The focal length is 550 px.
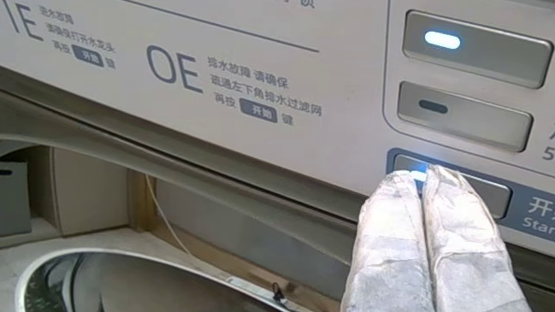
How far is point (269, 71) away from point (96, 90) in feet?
0.22

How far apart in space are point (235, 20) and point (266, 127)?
3.0 centimetres

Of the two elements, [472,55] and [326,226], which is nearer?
[472,55]

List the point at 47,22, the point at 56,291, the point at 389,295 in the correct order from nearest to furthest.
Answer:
the point at 389,295 → the point at 47,22 → the point at 56,291

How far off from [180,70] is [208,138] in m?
0.02

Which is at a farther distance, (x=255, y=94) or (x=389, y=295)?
(x=255, y=94)

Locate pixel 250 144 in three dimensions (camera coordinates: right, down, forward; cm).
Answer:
(-0.7, -0.3, 16.3)

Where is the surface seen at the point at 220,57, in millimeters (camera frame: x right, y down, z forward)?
(-14, -25, 150)

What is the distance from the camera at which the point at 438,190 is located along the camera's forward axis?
12.0 centimetres

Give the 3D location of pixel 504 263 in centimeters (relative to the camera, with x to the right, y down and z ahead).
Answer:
(4.0, 1.9, 9.2)

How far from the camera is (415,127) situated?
131mm

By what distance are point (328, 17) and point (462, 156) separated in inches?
1.77

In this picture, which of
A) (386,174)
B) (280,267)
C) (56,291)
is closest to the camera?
(386,174)

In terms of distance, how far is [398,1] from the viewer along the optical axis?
0.12m

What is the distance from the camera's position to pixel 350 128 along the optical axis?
0.14 meters

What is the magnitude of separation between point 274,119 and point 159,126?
0.155ft

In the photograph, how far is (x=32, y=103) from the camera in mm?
219

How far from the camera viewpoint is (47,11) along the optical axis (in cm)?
17.6

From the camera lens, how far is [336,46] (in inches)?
5.13

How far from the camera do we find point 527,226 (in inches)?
5.09

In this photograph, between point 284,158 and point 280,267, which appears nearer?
point 284,158

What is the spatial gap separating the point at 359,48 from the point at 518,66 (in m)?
0.04

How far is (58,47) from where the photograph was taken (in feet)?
0.60
